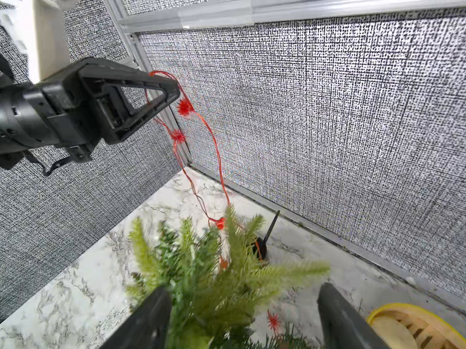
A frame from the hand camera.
left-right and up-down from the gripper axis to the yellow-rimmed basket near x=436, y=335 (inches; use signs: + is left and down): [-12.3, 10.9]
fingertips to the yellow-rimmed basket along approach axis (inches): 5.4
